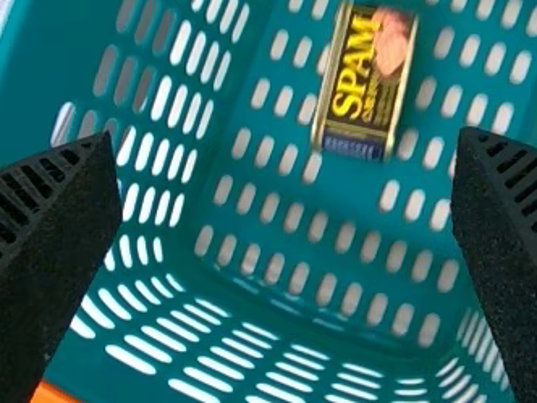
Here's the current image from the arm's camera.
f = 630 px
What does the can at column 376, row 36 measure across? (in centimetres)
Something like 4.9 centimetres.
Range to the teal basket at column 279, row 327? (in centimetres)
It's roughly 40.4 centimetres from the lens.
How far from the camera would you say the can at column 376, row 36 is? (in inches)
Maybe 15.3 inches.
